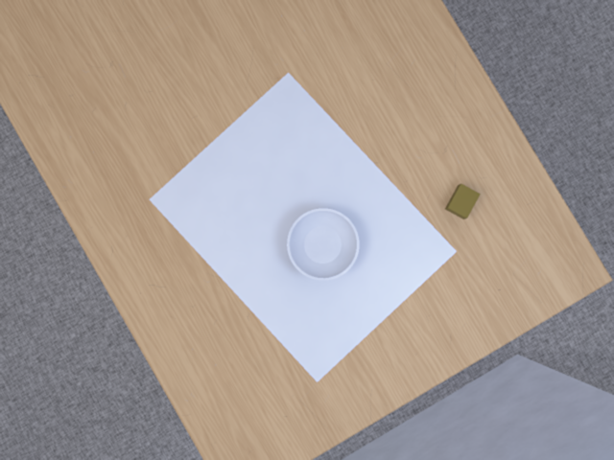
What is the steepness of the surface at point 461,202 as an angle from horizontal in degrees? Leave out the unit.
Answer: 0
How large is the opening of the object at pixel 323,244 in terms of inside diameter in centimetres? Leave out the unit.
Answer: 9.2
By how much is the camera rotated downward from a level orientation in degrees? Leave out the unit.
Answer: 87
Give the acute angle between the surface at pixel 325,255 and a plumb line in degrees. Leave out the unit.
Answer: 90
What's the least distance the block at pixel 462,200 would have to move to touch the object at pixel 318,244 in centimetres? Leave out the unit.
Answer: 13.0
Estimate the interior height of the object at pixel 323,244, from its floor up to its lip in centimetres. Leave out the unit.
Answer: 2.4
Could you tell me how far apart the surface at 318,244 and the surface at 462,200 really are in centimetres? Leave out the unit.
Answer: 20.7
